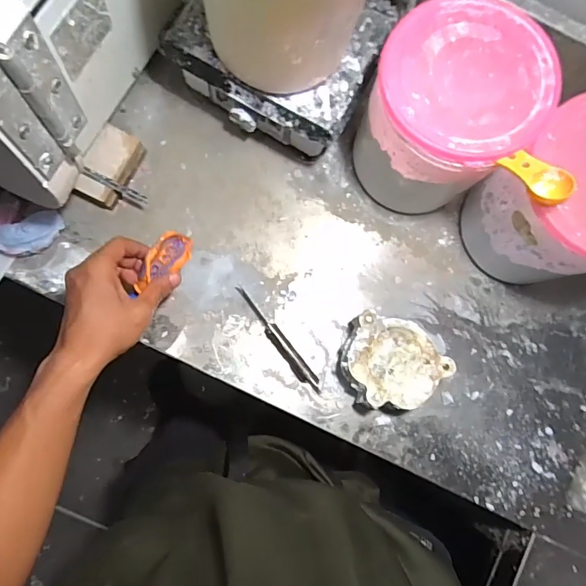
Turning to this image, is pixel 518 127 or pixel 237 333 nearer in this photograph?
pixel 518 127

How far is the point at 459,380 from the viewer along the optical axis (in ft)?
1.707

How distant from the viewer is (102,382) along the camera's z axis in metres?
1.309

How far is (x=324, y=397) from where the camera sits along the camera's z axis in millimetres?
502

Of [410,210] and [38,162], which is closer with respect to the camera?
[38,162]

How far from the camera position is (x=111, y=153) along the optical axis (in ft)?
1.631

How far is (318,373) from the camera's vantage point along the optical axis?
50.5 centimetres

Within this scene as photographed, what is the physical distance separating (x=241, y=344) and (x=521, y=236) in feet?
1.041

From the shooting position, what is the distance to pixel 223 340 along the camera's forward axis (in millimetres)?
504

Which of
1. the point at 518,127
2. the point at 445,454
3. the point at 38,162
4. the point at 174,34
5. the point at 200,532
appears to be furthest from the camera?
the point at 445,454

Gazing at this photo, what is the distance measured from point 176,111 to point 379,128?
0.260 m

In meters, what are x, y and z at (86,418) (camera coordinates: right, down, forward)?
(-0.637, 0.390, 1.303)

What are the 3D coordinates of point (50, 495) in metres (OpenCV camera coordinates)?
(-0.199, 0.167, 0.342)

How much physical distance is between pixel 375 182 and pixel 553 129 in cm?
18.9

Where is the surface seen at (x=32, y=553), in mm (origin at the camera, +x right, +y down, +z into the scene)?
(-207, 208, 329)

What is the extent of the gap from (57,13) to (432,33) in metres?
0.314

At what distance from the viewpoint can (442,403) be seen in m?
0.513

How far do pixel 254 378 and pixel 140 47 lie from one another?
388 mm

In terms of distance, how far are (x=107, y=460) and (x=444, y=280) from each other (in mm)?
1170

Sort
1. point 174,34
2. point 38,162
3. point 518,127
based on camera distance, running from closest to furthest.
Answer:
point 38,162 → point 518,127 → point 174,34

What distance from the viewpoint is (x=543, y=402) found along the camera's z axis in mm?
520

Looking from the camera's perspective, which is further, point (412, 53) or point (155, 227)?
point (155, 227)

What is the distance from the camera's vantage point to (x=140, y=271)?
458 millimetres
